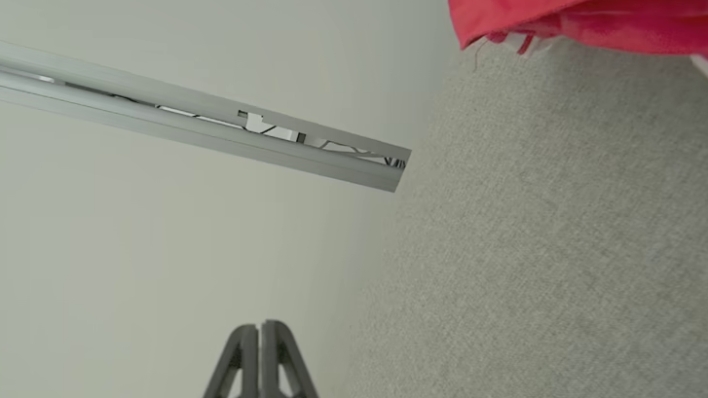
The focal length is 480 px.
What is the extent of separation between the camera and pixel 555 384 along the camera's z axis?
0.657 ft

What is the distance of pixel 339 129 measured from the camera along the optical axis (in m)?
0.730

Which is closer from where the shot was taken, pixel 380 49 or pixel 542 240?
pixel 542 240

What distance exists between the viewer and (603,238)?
0.207m

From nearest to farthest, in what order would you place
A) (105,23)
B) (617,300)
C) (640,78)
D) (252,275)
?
(617,300) → (640,78) → (105,23) → (252,275)

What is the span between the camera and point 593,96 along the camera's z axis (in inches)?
9.44

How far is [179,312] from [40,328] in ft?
0.836

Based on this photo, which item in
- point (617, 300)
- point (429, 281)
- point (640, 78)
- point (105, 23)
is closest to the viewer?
point (617, 300)

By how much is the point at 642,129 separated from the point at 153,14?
0.597 meters

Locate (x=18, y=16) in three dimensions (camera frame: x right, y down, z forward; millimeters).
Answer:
(-432, -242, 594)

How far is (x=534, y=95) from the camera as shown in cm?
28.3

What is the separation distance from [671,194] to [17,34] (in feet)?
2.358

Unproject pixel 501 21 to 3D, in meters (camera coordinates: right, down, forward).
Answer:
(0.045, -0.055, 0.179)

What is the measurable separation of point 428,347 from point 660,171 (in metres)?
0.151

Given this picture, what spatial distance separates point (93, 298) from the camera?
73.6 cm

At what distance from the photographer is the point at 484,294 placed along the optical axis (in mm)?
262

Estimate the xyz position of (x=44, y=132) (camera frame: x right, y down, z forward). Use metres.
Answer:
(-0.440, -0.102, 0.640)

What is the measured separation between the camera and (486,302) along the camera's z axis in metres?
0.259

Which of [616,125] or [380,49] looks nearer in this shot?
[616,125]

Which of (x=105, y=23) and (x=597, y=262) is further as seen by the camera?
(x=105, y=23)

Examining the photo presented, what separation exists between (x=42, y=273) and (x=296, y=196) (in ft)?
1.450

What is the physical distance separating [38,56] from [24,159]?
0.146m

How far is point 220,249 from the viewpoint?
2.468 feet
